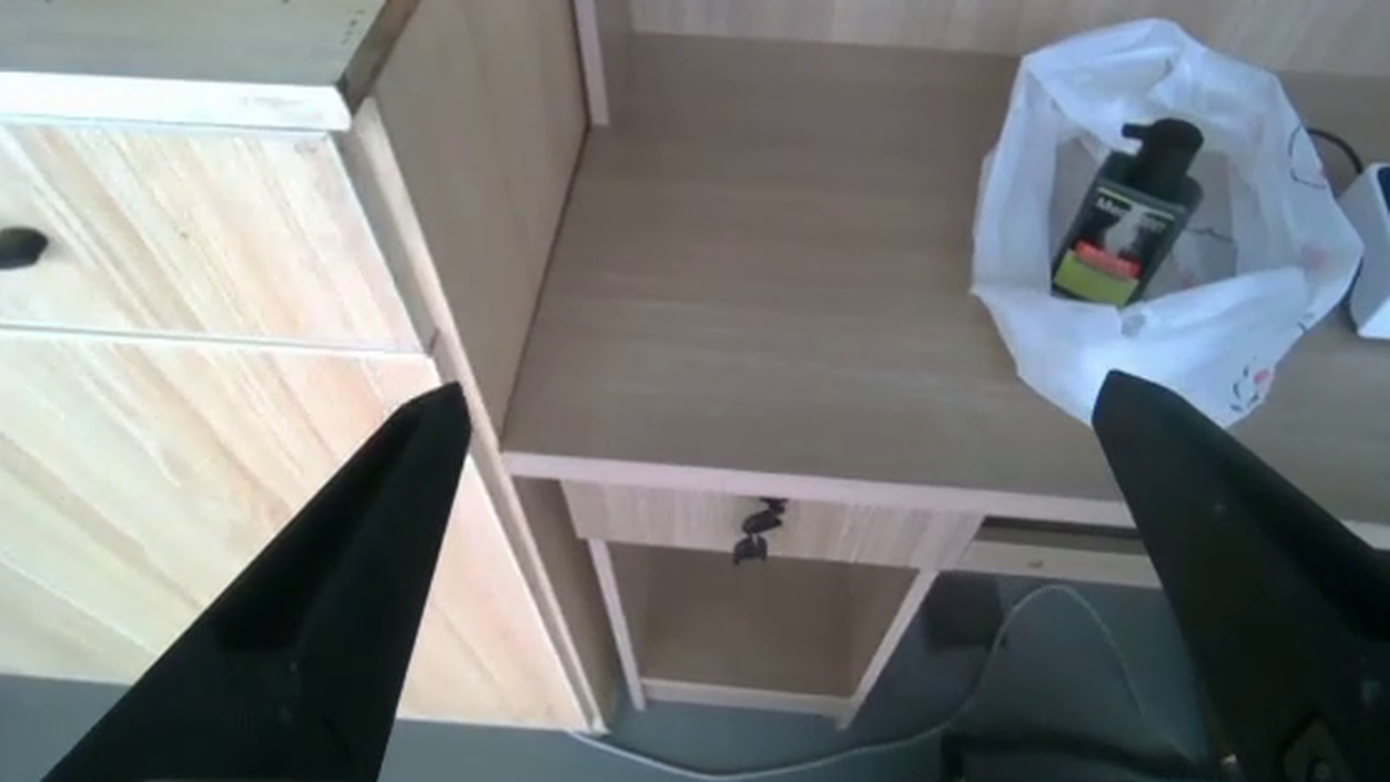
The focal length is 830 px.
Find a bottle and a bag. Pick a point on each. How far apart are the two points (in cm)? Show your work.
Bottle: pixel (1142, 197), depth ≈ 50.5 cm
Bag: pixel (1181, 80), depth ≈ 58.4 cm
Gap across the image ≈ 12.9 cm
Depth gap = 58.4 − 50.5 = 7.9 cm
Distance = √(gap across the image² + depth gap²) = √(12.9² + 7.9²) = 15.1 cm
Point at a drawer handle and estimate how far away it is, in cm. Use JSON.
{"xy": [18, 242], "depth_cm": 35.8}
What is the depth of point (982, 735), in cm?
108.9
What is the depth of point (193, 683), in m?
0.08
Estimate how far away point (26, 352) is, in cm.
43.4
